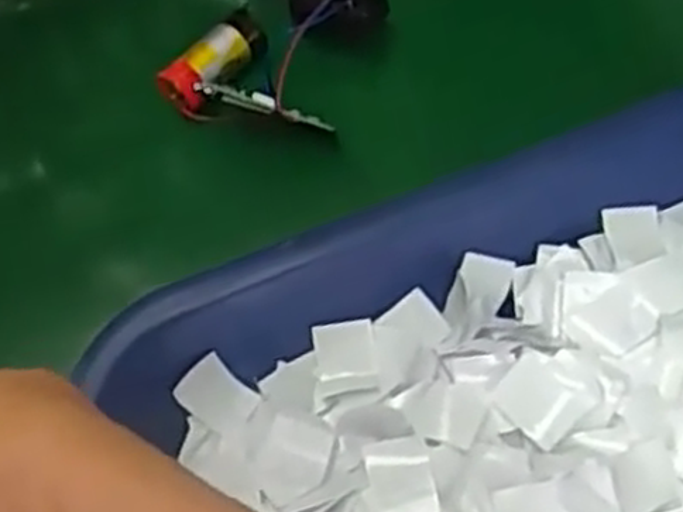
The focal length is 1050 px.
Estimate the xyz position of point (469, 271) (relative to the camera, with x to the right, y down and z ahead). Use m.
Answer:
(0.033, 0.004, 0.276)

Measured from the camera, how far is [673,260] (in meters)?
0.271

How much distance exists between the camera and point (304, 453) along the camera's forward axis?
0.257 metres

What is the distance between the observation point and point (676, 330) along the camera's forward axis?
0.870 feet

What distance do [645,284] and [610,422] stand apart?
1.51 inches

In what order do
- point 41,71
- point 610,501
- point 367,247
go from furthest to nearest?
point 41,71 → point 367,247 → point 610,501

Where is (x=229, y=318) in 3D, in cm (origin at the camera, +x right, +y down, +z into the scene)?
(-2.8, 1.6, 26.5)

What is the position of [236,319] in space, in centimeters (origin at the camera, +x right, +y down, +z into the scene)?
(-2.7, 1.6, 26.5)

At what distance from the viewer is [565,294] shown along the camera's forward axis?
0.274 meters

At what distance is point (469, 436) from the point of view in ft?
0.818

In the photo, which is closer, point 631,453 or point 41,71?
point 631,453

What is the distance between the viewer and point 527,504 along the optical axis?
0.810ft

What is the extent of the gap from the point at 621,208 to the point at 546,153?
25 mm

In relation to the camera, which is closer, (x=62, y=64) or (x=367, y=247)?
(x=367, y=247)

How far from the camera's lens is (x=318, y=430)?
25.8cm

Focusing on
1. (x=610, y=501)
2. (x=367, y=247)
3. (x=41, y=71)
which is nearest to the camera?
(x=610, y=501)

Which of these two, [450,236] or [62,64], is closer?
[450,236]

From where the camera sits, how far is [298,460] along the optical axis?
256mm

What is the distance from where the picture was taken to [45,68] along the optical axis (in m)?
0.395

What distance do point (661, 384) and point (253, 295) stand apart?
0.338ft

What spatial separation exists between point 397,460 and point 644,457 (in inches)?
2.27

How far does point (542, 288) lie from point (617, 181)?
35 millimetres
